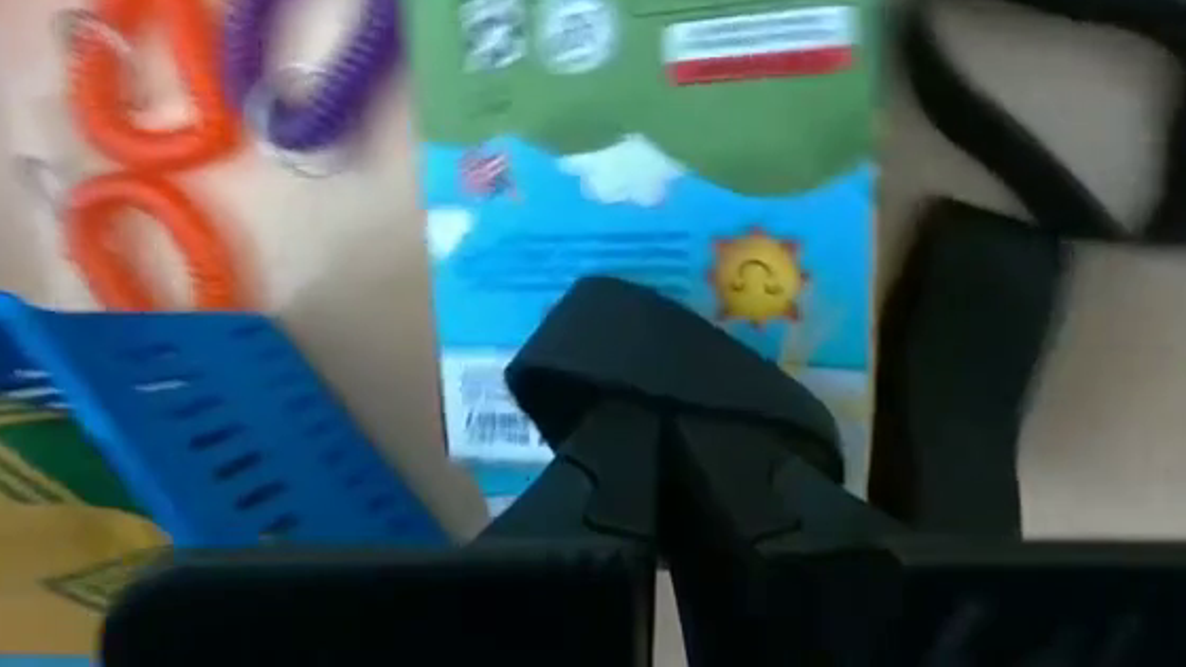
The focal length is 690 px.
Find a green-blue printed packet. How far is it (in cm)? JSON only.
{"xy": [640, 140], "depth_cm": 9.7}
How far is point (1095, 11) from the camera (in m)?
0.10
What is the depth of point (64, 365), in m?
0.12
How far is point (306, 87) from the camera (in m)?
0.15
